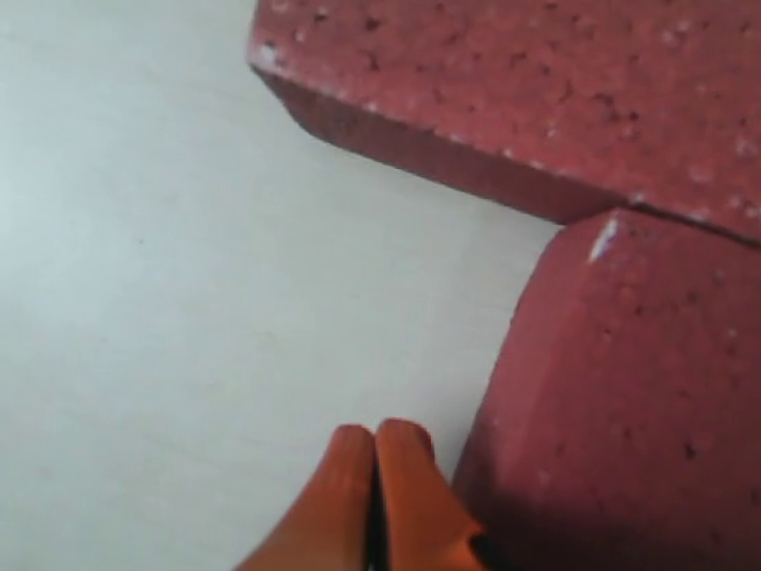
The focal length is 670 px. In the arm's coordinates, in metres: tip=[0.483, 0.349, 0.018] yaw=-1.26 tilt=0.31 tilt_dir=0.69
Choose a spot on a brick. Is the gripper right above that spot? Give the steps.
Brick: at (638, 465)
Going straight down, the gripper lands at: (391, 432)
Offset right in the picture ~ 0.039 m
Offset up in the picture ~ 0.008 m (measured in the arm's xy plane; from this camera angle, the point appears below the landing spot)
Picture right, in the arm's axes = (cos(yaw), sin(yaw)) = (cos(-1.26), sin(-1.26)) = (0.306, -0.952)
Picture up, in the arm's axes = (-sin(yaw), cos(yaw)) = (0.952, 0.306)
Move = offset right * picture right + offset up * picture up = 0.039 * (0.306, -0.952) + 0.008 * (0.952, 0.306) = (0.020, -0.035) m
New position = tip + move = (0.483, 0.349) + (0.020, -0.035) = (0.503, 0.314) m
Length of the move = sqrt(0.020**2 + (-0.035)**2) = 0.040 m
Lined up (within 0.02 m)? 0.040 >= 0.02, so no
